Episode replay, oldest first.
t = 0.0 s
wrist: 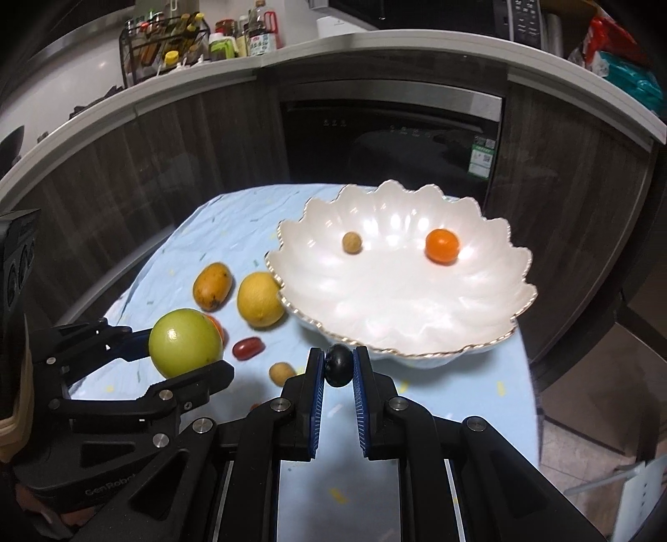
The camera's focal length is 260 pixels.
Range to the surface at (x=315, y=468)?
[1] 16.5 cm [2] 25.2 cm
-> [1] 16.5 cm
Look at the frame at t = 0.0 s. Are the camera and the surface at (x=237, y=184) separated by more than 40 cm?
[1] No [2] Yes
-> [2] Yes
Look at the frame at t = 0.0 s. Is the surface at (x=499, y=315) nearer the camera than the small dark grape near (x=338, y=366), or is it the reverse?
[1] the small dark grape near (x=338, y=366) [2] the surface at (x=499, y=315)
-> [1] the small dark grape near (x=338, y=366)
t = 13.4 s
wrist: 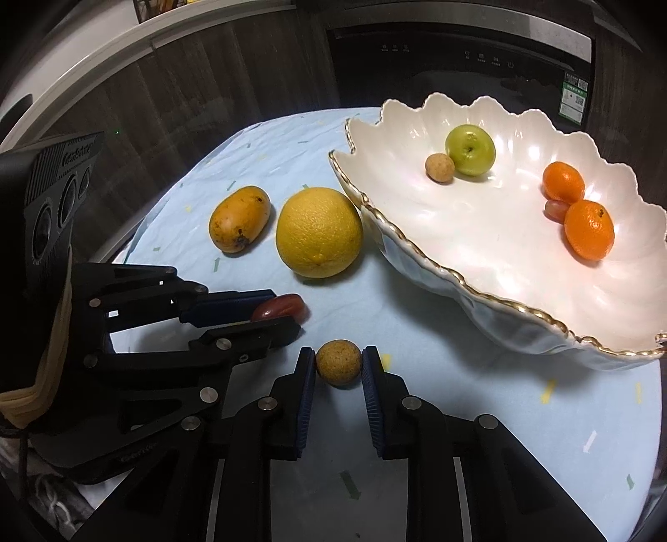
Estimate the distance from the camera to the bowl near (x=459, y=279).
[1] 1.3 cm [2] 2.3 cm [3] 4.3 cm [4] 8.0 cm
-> [4] 8.0 cm
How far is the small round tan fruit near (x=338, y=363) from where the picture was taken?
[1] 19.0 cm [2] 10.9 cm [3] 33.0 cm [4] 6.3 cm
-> [2] 10.9 cm
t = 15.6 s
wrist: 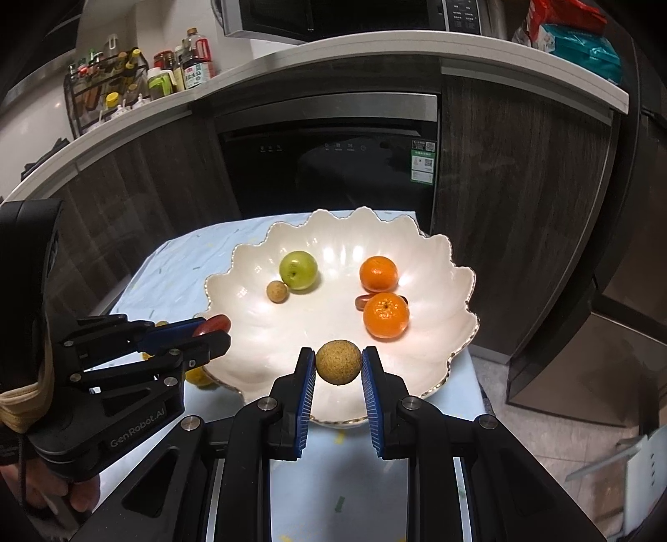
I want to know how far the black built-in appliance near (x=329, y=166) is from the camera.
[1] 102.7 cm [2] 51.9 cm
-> [2] 51.9 cm
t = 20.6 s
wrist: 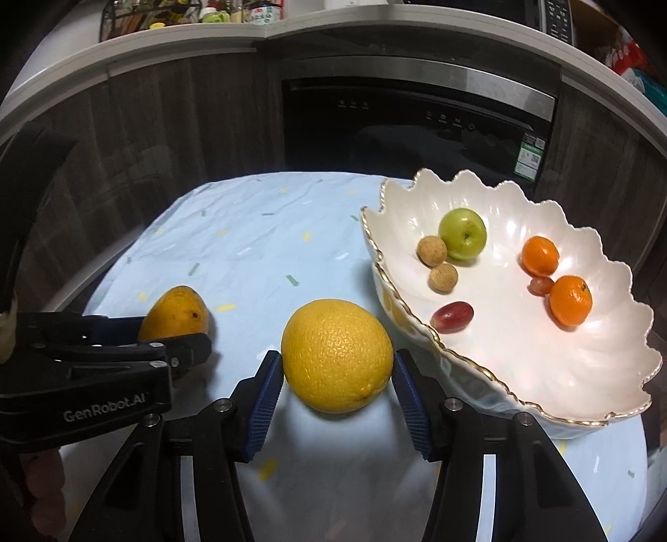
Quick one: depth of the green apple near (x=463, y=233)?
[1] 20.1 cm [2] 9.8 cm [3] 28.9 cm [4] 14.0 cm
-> [1] 20.1 cm
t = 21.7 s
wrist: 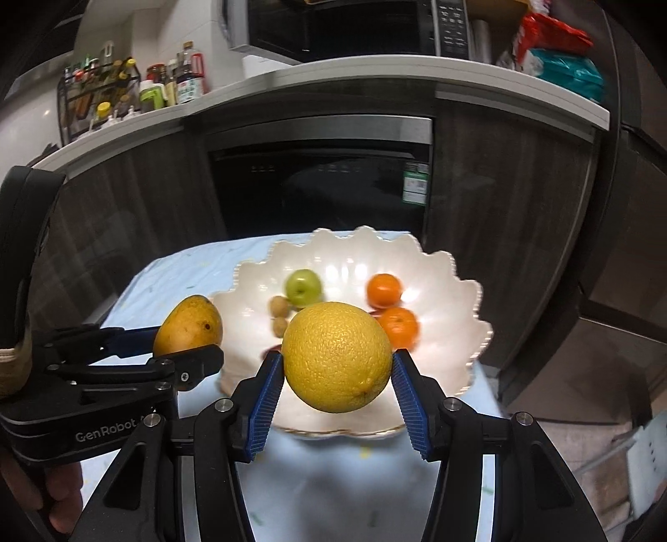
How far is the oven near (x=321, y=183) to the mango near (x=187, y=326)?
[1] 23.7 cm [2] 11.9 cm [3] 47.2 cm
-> [3] 47.2 cm
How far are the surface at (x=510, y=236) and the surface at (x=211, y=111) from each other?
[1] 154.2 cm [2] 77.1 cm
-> [2] 77.1 cm
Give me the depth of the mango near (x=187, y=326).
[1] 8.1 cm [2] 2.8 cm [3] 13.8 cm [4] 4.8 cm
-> [3] 13.8 cm
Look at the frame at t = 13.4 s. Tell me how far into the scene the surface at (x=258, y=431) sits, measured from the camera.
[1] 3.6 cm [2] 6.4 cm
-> [2] 6.4 cm
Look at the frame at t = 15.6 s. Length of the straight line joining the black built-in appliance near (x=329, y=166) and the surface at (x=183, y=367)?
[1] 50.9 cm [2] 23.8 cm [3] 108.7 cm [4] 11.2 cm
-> [1] 50.9 cm
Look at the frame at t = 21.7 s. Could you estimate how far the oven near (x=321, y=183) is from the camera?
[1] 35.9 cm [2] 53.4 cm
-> [2] 53.4 cm
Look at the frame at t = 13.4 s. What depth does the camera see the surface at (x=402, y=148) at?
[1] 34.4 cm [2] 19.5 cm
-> [2] 19.5 cm
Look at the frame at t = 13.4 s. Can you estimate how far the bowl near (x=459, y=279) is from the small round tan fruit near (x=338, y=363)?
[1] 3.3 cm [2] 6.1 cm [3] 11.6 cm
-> [2] 6.1 cm
